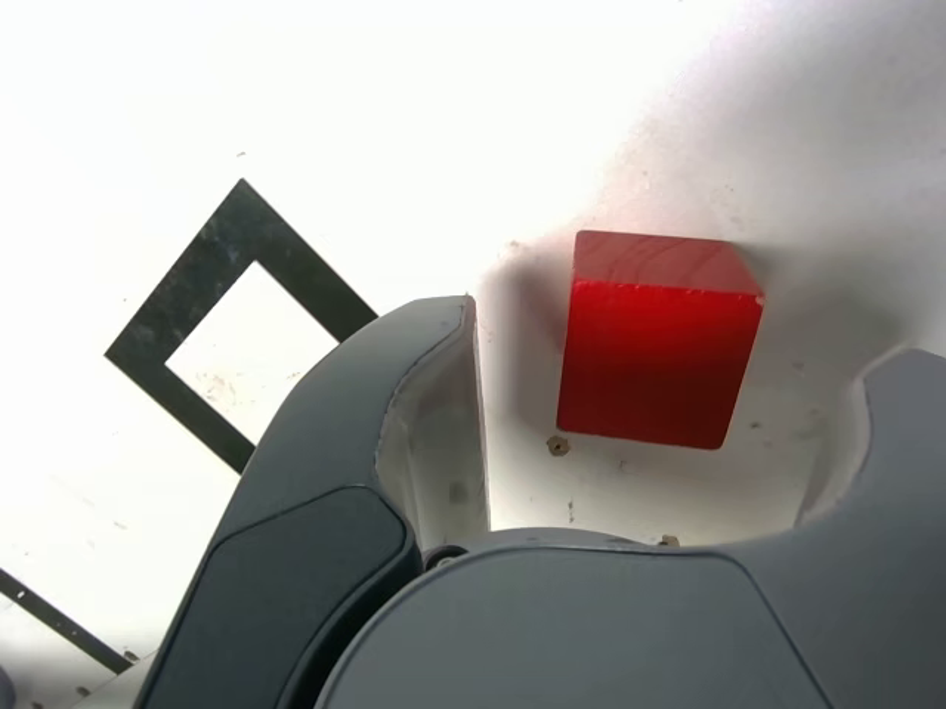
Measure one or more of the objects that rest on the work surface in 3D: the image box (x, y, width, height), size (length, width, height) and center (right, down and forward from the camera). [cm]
- red wooden cube: [557, 230, 207, 219], [3.9, 3.9, 4.2], [4.4, -0.7, 14.6] cm

